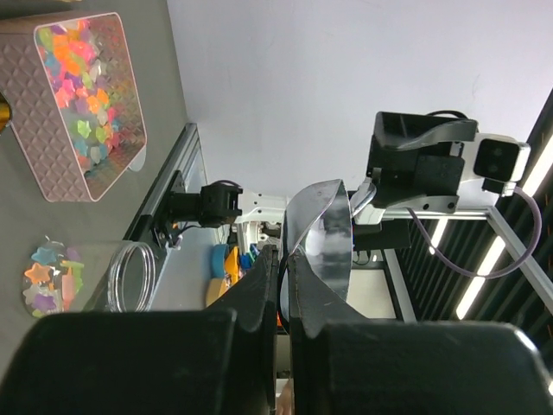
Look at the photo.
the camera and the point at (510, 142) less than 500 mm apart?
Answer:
yes
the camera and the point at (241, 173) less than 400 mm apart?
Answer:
no
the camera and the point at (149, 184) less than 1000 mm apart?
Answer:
yes
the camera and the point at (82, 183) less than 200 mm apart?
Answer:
no
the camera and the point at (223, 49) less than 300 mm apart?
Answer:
no
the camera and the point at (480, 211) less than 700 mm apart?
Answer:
no
